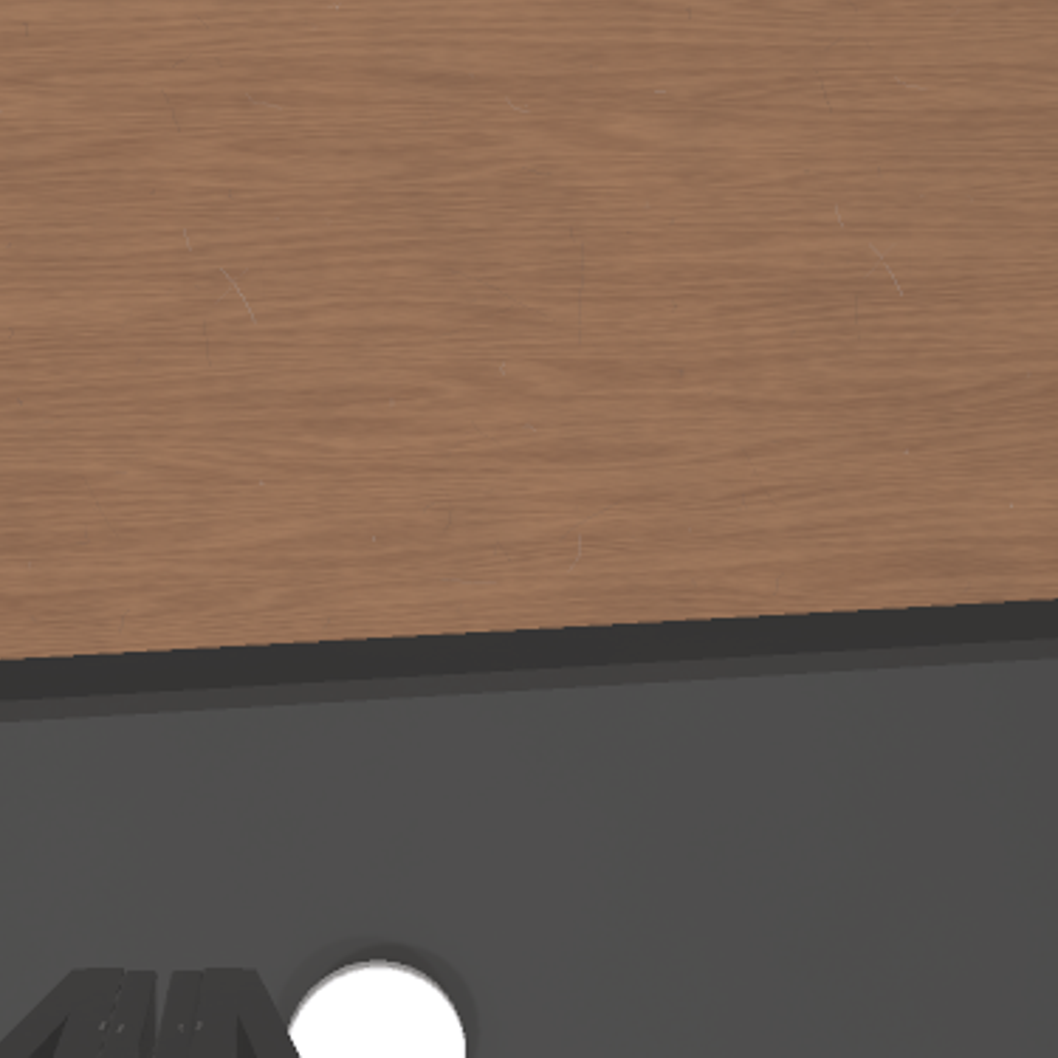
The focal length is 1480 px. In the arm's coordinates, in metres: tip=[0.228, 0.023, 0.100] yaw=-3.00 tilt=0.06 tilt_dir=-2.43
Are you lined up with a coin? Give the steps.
Coin: at (376, 1017)
Where the gripper would land: (193, 780)
Offset right in the picture: about 0.022 m
Offset up in the picture: about -0.026 m
Picture right, in the arm's axes = (cos(yaw), sin(yaw)) = (cos(-3.00), sin(-3.00)) = (-0.990, -0.141)
Picture up, in the arm's axes = (-sin(yaw), cos(yaw)) = (0.141, -0.990)
Move = offset right * picture right + offset up * picture up = 0.022 * (-0.990, -0.141) + (-0.026) * (0.141, -0.990) = (-0.025, 0.023) m
Target = tip + move = (0.228, 0.023) + (-0.025, 0.023) = (0.203, 0.046) m
Distance to move = sqrt((-0.025)^2 + 0.023^2) = 0.034 m
Lined up (within 0.02 m)? 0.034 >= 0.02, so no
